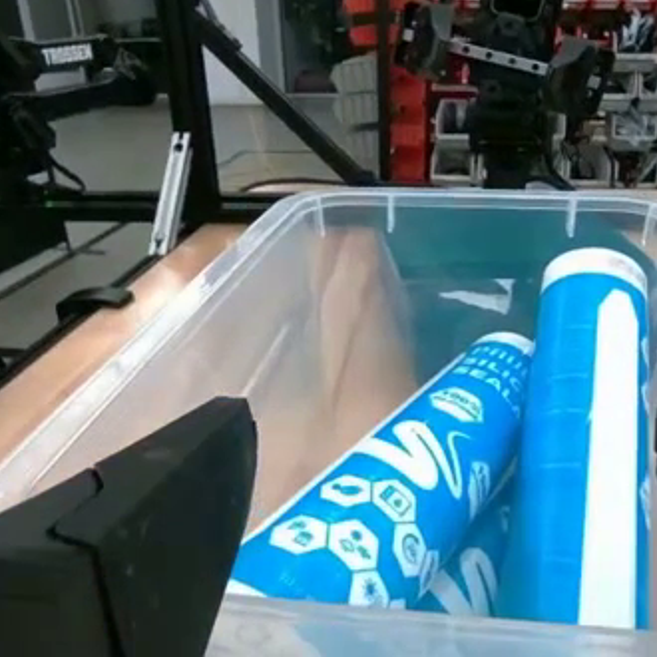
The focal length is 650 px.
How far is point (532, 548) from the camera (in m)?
0.18
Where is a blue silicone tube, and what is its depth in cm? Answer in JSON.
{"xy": [357, 544], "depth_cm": 16.3}
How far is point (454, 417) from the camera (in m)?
0.23
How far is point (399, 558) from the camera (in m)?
0.17
